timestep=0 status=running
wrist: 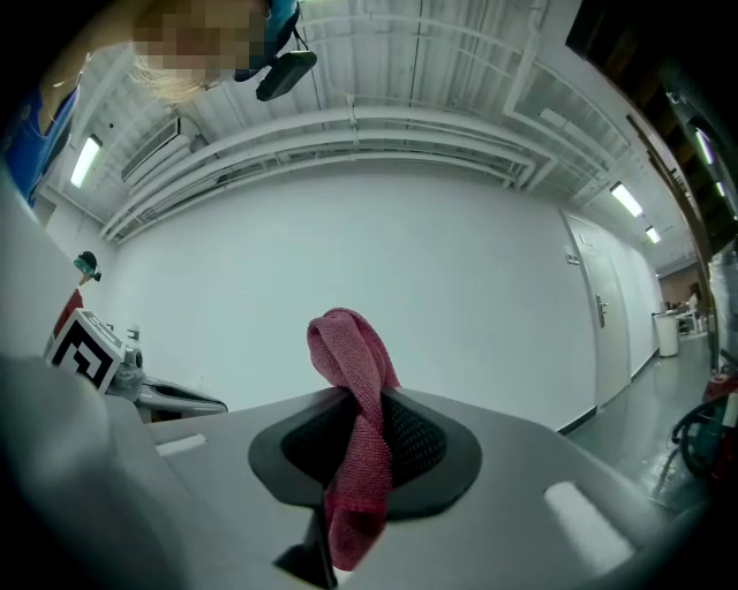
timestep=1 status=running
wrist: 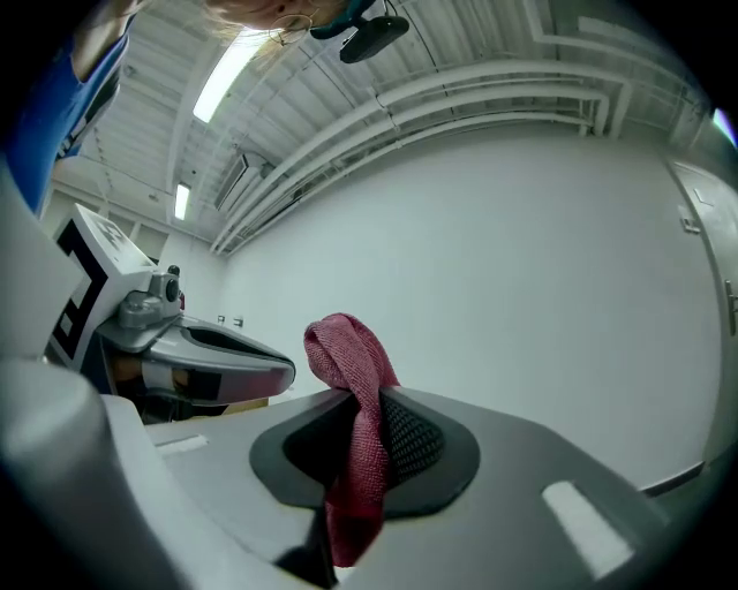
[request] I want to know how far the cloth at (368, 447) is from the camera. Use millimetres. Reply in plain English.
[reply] About 86 millimetres.
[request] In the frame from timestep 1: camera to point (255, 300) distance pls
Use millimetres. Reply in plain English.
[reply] About 2043 millimetres.
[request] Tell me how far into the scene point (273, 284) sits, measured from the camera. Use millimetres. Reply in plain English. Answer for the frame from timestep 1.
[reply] I'd estimate 1828 millimetres.
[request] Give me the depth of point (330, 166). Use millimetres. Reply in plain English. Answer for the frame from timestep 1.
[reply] Around 1430 millimetres.
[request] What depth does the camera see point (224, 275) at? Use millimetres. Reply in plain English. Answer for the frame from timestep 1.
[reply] I'd say 3301 millimetres.
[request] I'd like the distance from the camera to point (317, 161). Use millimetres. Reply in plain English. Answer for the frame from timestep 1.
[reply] Estimated at 1322 millimetres.
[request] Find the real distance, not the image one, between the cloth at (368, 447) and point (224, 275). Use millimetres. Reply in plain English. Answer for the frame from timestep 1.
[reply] They're about 4685 millimetres apart.
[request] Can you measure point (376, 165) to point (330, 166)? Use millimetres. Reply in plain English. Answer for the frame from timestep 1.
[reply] Around 454 millimetres.
